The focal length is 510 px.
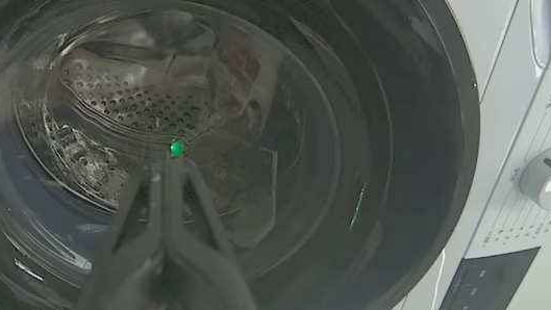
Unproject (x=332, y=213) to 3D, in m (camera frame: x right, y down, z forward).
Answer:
(0.047, 0.050, 0.454)

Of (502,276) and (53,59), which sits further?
(502,276)

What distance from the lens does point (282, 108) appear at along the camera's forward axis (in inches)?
16.77

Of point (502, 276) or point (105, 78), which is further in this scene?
point (502, 276)

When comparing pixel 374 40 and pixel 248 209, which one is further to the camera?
pixel 248 209

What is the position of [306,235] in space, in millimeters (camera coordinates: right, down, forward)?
(27, 72, 473)

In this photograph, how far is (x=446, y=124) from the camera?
0.391m

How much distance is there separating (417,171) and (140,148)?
9.35 inches

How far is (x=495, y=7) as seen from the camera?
0.385 meters

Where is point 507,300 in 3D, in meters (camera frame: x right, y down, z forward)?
(0.248, 0.157, 0.609)

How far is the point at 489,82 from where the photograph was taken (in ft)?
1.395

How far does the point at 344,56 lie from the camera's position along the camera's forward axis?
36.0 centimetres

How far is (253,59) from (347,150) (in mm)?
102

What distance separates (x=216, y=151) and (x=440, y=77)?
0.198 meters

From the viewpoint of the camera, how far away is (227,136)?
46.2 centimetres

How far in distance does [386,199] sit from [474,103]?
0.098 metres

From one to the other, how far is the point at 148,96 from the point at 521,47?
0.954 feet

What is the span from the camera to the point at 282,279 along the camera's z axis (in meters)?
0.490

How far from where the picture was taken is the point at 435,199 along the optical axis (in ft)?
1.401

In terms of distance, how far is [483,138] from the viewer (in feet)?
1.509

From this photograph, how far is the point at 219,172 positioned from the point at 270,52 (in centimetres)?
13.6
